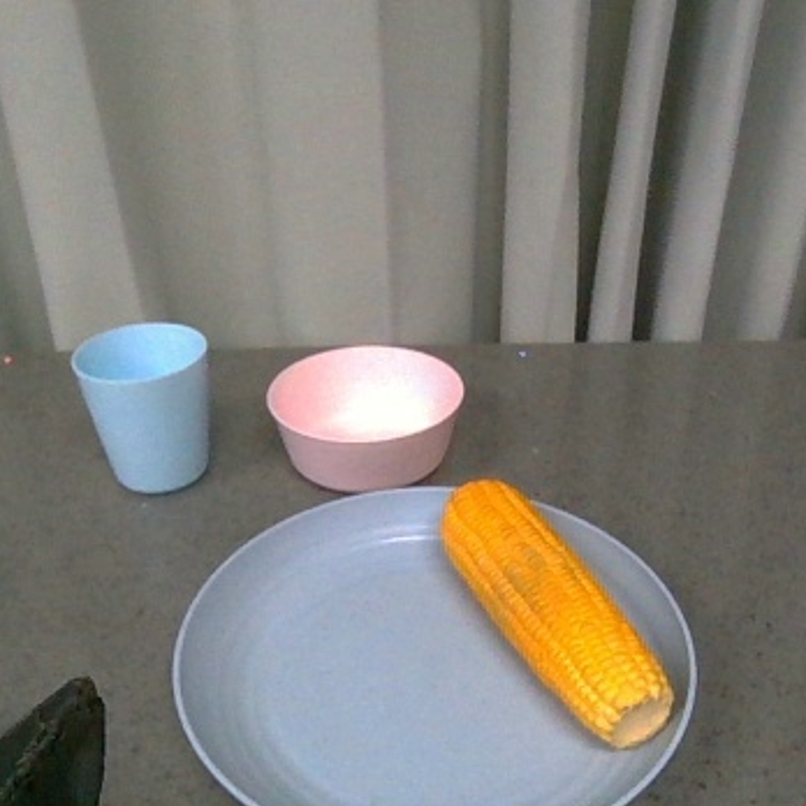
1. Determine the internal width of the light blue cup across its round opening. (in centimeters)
7.0
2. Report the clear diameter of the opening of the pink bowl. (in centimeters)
10.7
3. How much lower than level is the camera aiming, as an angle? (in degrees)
28
